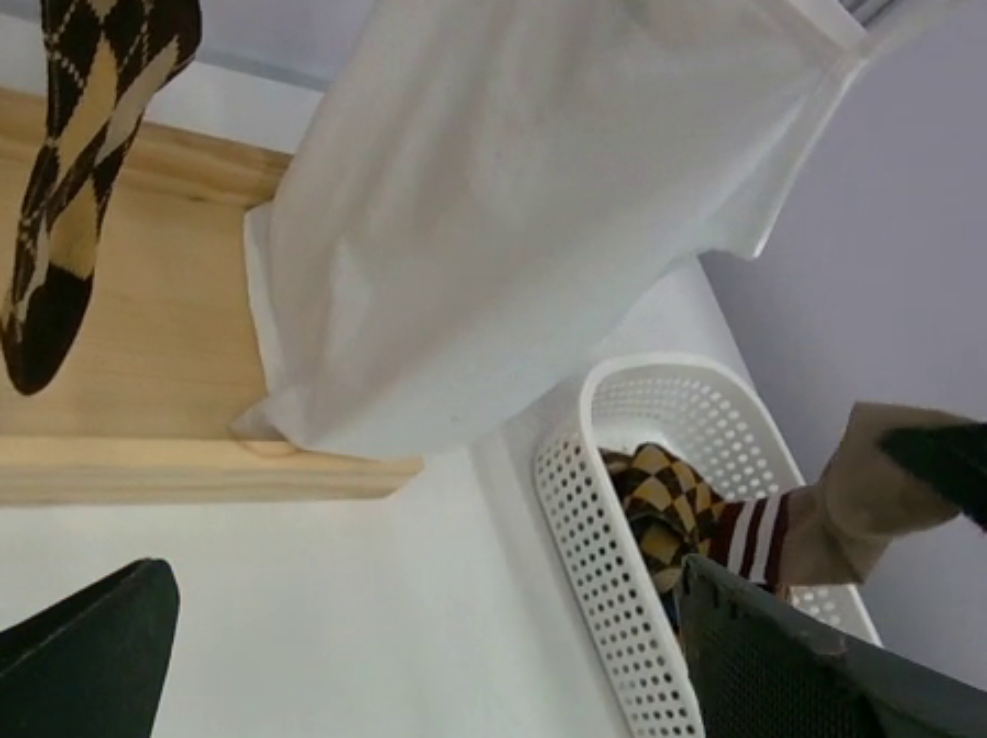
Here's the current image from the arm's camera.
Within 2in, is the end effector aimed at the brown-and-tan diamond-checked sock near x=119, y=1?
No.
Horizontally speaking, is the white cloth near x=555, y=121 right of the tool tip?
Yes.
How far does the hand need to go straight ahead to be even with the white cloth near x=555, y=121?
Approximately 302mm.
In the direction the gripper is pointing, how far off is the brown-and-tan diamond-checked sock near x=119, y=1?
Approximately 180mm.
